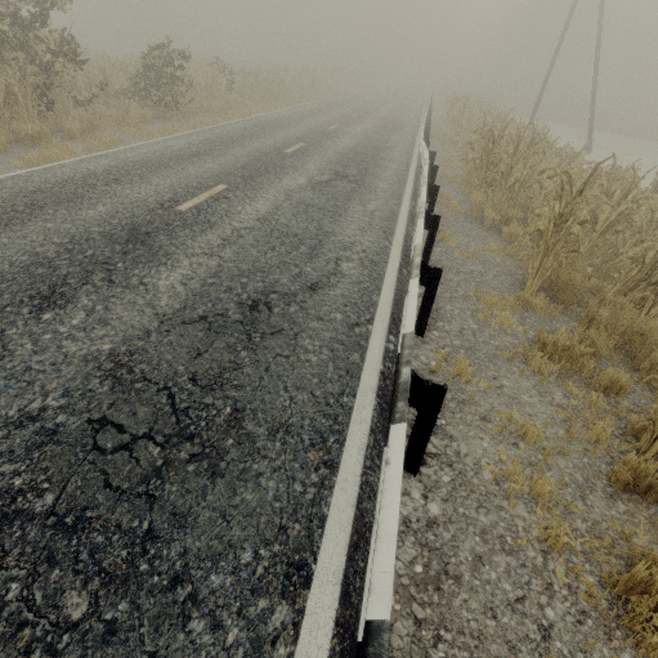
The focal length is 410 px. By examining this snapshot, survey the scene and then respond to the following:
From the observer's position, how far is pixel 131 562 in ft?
7.82

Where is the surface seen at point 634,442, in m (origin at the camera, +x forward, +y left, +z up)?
(3.86, -2.80, -1.03)

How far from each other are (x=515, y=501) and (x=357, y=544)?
1385mm

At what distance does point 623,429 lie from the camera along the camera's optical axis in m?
4.14

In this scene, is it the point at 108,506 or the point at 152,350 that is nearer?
the point at 108,506

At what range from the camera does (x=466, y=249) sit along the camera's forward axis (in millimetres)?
7708

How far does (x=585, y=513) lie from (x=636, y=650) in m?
0.88

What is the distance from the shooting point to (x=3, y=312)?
12.9 feet

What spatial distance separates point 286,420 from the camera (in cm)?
340

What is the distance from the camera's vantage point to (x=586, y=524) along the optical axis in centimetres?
321

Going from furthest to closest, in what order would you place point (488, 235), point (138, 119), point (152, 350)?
point (138, 119), point (488, 235), point (152, 350)

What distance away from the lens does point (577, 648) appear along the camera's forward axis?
99.7 inches

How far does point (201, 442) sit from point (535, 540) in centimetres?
250

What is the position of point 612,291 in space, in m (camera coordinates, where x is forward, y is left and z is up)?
(6.62, -4.58, 0.62)

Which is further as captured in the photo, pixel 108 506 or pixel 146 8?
pixel 146 8

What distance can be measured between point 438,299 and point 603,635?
3.97 metres

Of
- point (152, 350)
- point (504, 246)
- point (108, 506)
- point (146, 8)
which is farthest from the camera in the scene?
point (146, 8)

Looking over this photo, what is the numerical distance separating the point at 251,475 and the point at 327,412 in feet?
2.85

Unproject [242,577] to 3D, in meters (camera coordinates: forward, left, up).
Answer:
(2.43, 0.49, -1.39)

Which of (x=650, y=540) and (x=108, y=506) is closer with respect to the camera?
(x=108, y=506)

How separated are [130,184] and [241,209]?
2.26 meters
